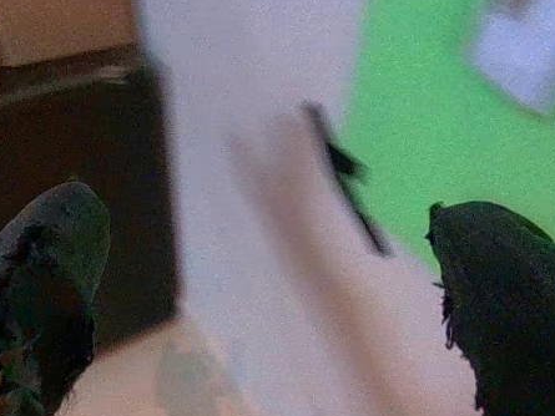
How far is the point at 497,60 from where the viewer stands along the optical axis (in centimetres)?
22.6

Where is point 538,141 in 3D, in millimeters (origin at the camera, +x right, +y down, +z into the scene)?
(114, -30, 229)

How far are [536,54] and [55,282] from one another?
8.24 inches

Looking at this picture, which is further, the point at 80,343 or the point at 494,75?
the point at 494,75

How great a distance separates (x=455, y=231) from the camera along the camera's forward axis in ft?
0.313

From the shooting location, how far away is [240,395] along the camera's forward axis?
33.85 inches

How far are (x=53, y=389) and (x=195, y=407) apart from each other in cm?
85.5

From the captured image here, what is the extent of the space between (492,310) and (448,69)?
19.2 centimetres

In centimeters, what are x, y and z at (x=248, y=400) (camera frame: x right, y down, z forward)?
(-4.9, 31.3, 83.9)

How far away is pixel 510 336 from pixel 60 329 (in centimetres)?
6.7

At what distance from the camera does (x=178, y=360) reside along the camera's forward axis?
2.951 feet

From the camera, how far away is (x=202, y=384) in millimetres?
879

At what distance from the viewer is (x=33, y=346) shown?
6.6 cm

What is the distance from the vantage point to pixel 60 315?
0.237 ft

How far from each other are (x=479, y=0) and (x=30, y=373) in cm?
22.6

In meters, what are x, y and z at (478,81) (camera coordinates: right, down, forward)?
(0.093, -0.059, 0.238)

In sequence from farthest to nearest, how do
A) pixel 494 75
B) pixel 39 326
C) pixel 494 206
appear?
pixel 494 75
pixel 494 206
pixel 39 326

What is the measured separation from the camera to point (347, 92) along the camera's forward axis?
0.324 metres

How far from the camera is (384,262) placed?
363 millimetres

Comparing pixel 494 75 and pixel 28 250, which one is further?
pixel 494 75

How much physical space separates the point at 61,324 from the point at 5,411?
1.4cm

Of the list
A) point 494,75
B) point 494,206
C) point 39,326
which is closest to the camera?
point 39,326

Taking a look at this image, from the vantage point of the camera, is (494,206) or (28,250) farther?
(494,206)
